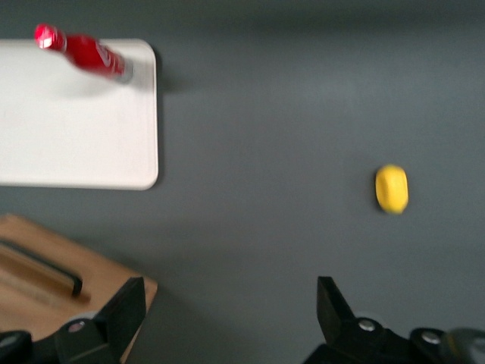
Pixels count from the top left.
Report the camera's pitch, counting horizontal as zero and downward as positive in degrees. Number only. 81
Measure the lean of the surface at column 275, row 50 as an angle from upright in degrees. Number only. 90
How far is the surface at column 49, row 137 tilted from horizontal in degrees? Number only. 0
